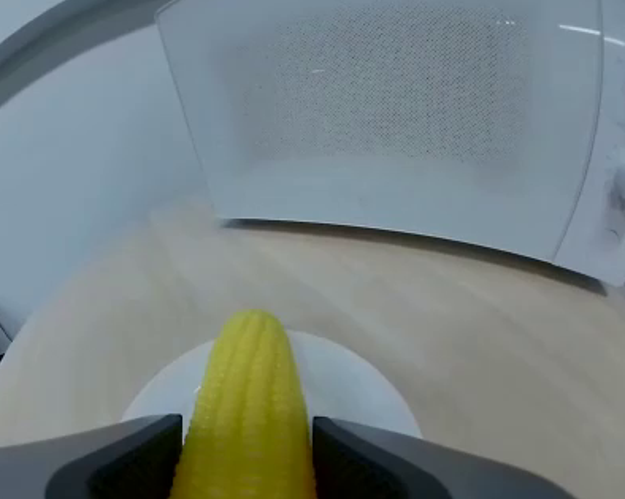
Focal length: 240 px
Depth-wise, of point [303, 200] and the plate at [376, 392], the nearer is the plate at [376, 392].
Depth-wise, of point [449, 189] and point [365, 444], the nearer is point [365, 444].
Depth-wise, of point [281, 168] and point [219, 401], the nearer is point [219, 401].
